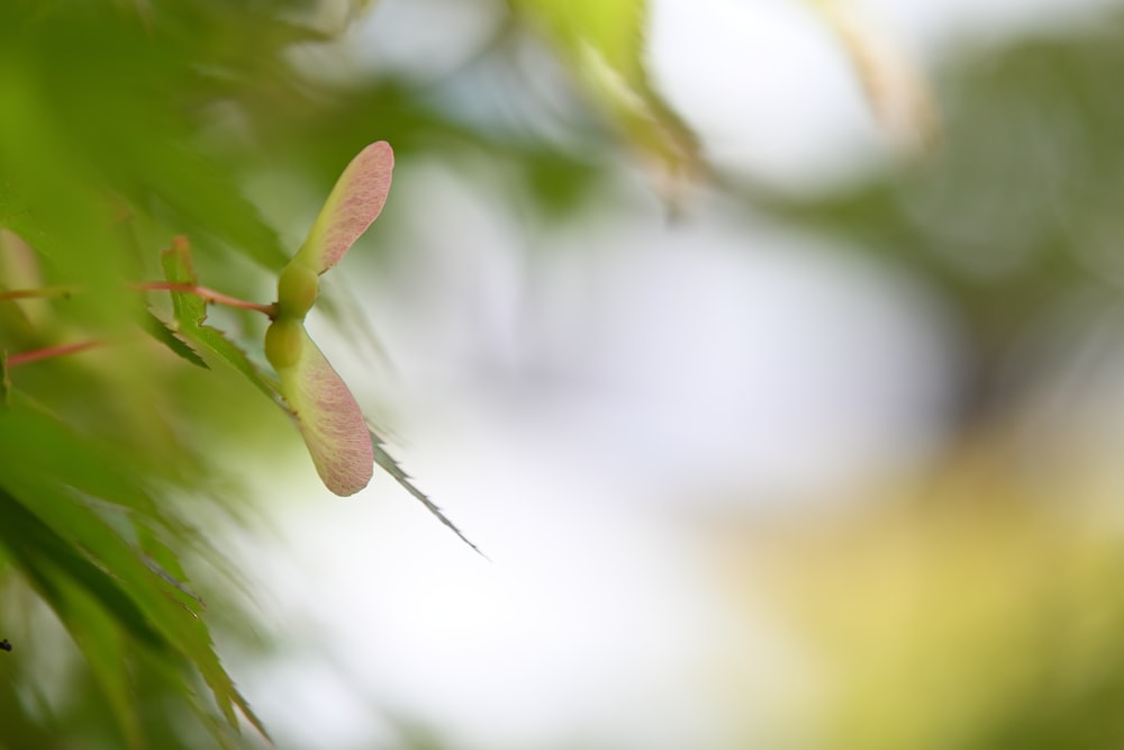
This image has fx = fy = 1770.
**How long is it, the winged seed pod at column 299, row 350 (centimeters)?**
3.1 cm

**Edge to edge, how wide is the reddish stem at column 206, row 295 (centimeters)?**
0.1 cm

